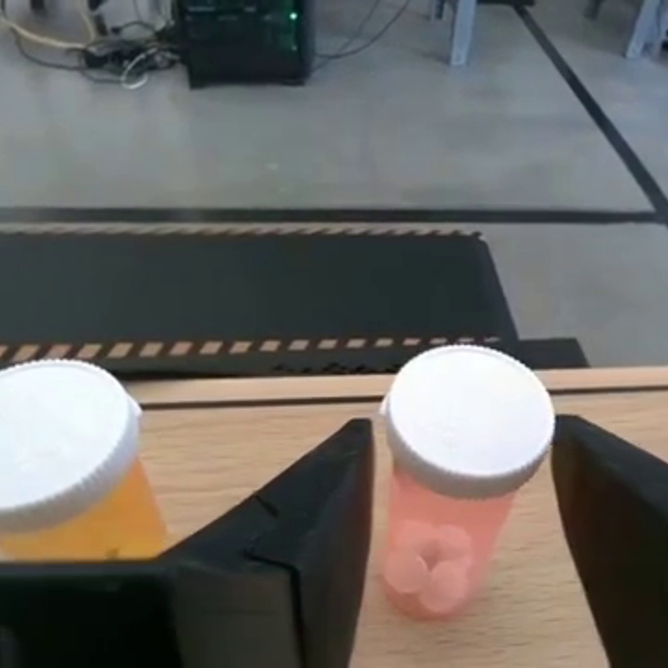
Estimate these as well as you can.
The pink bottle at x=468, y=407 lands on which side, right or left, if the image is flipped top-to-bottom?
Right.
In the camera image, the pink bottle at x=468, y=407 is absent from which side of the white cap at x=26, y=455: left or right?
Left.
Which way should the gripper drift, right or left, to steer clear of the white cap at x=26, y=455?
Right.
